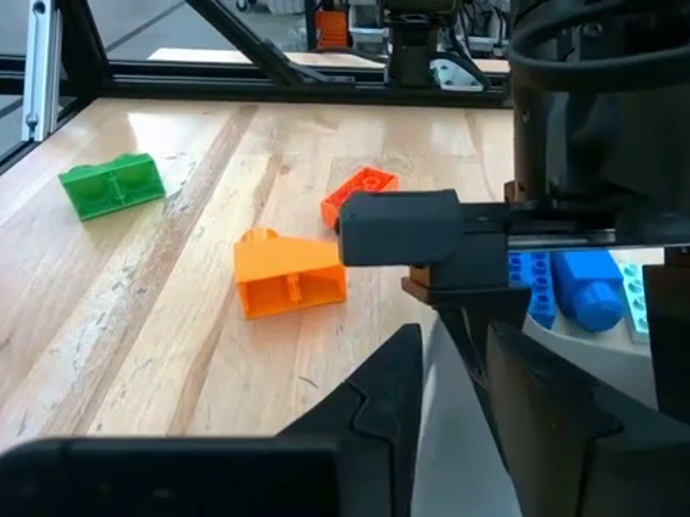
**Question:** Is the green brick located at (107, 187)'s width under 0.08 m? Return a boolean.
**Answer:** true

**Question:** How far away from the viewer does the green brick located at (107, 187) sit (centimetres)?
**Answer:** about 35 cm

